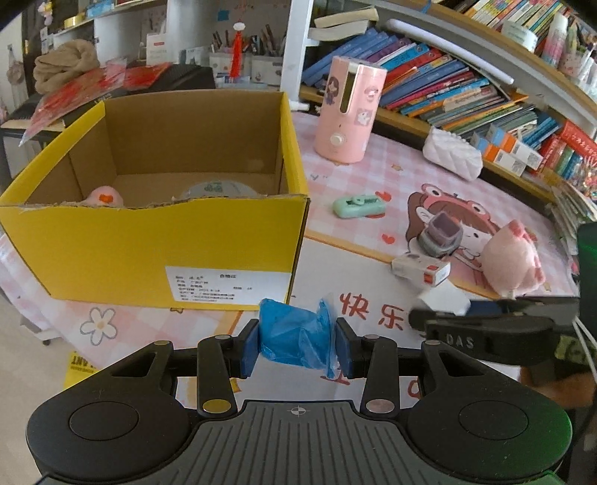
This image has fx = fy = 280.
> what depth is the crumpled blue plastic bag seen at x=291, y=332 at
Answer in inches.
about 5.4 inches
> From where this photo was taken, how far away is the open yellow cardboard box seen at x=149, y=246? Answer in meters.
about 0.157 meters
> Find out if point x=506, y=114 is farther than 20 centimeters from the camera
yep
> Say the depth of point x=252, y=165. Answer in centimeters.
about 35.0 centimeters
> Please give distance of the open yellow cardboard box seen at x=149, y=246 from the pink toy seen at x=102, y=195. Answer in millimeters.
about 128 millimeters
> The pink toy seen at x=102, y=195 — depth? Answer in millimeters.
about 218 millimeters
